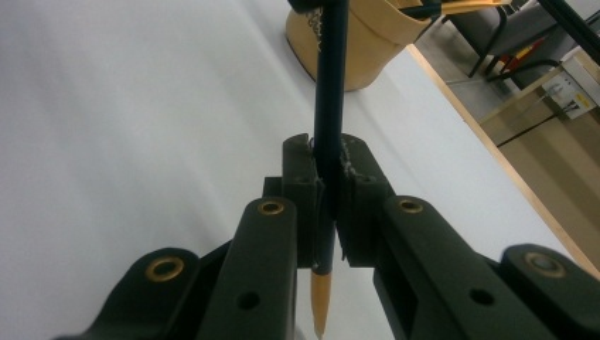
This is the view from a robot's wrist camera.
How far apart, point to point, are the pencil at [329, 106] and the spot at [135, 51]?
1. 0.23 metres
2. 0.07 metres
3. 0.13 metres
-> 3. 0.13 metres
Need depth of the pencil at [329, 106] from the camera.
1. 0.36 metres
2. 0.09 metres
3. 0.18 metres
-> 2. 0.09 metres
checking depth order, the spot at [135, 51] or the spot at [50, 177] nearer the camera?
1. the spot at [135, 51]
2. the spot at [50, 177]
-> 2. the spot at [50, 177]
